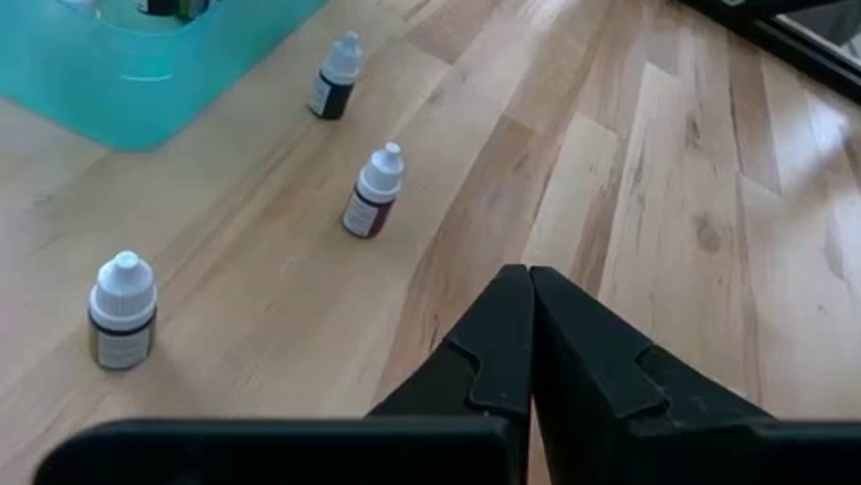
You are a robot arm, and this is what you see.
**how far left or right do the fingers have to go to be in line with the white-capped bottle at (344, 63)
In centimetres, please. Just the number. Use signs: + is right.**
-7.9

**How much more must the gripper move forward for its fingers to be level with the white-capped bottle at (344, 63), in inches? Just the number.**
8.3

